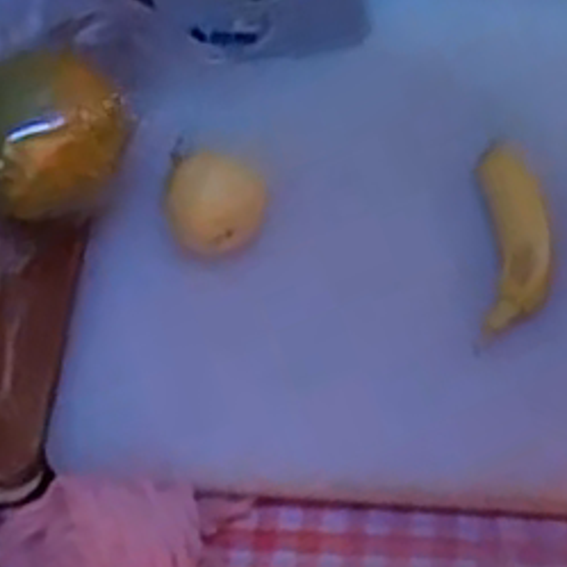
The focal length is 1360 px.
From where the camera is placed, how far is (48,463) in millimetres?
678

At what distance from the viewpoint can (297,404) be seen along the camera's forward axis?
27.54 inches

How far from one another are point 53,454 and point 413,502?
17.7 centimetres

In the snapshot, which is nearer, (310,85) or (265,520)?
(265,520)

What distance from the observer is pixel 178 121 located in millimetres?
742

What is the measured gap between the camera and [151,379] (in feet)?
2.296

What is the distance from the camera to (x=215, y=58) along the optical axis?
75.8 centimetres

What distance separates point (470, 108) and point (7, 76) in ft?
0.816

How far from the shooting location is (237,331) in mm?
710

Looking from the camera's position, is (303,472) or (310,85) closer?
(303,472)

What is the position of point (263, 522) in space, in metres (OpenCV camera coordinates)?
(-0.010, 0.117, 0.675)

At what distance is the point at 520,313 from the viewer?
0.667 m

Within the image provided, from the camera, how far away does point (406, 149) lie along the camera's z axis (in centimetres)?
74.6

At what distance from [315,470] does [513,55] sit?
0.852 feet

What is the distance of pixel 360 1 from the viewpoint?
0.763m

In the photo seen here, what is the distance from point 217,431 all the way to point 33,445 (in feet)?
0.294

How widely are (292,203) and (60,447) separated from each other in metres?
0.178

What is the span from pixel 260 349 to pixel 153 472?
0.084 metres

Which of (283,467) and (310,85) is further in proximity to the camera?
(310,85)

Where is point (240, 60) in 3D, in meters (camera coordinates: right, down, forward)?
(-0.024, -0.124, 0.760)

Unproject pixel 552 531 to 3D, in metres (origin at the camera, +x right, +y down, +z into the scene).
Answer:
(0.131, 0.122, 0.660)
